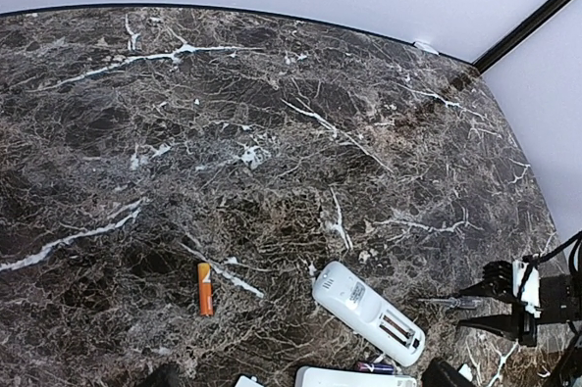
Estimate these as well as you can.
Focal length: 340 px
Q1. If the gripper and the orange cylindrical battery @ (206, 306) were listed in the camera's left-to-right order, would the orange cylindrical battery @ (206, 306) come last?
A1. no

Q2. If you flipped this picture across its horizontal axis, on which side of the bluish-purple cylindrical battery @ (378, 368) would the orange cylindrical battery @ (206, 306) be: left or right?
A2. left

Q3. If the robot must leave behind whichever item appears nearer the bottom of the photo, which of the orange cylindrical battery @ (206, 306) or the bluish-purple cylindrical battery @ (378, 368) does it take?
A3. the orange cylindrical battery

